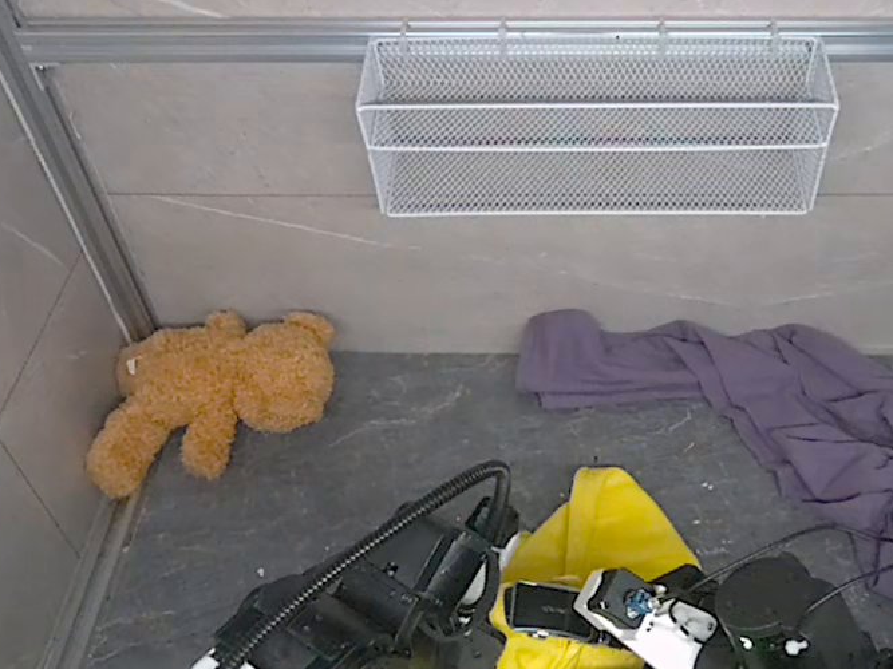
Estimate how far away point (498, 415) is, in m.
1.172
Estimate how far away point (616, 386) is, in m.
1.186
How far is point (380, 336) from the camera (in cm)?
123.9
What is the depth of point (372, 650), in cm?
51.9
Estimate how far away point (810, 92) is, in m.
0.937
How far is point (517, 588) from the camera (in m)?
0.757
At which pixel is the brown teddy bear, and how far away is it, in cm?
(201, 381), 107.6 cm
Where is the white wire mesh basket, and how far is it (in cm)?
(442, 141), 95.3 cm
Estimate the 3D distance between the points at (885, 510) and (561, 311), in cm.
45.5
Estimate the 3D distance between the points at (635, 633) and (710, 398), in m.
0.591
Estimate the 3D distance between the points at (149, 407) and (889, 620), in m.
0.828
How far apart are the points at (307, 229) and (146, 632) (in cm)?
47.2
